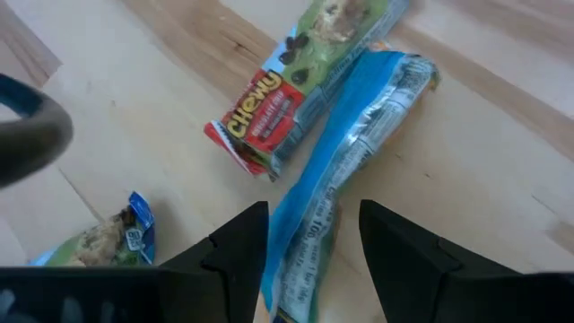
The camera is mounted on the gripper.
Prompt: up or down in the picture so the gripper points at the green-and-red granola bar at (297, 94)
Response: up

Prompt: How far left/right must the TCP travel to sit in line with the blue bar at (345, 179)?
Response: 1.0 centimetres right

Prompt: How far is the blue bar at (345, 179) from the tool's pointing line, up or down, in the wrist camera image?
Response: 1.5 centimetres up

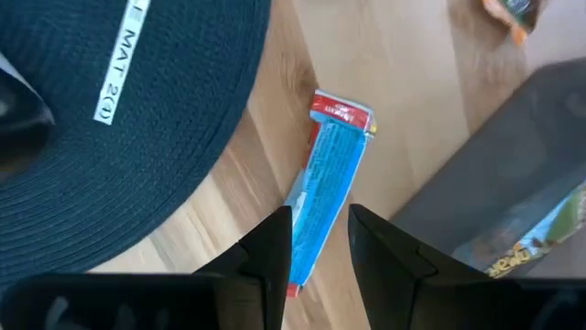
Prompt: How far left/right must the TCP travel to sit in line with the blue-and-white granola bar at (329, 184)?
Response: 0.9 centimetres right

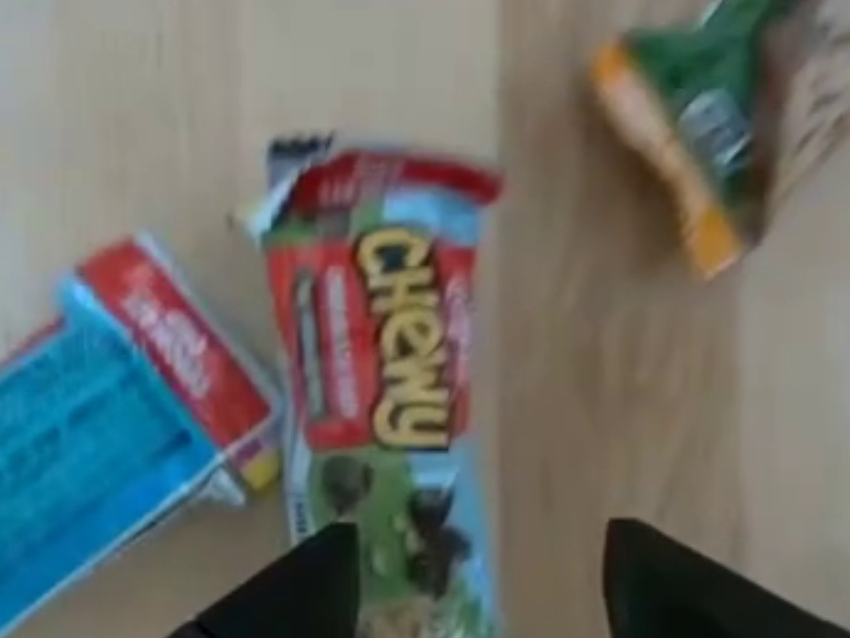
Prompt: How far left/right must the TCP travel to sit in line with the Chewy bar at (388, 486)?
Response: 1.4 centimetres left

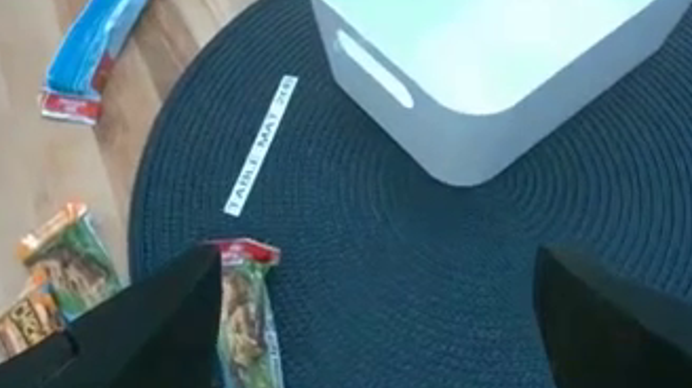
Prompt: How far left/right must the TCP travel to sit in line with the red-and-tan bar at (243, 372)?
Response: 4.2 centimetres left

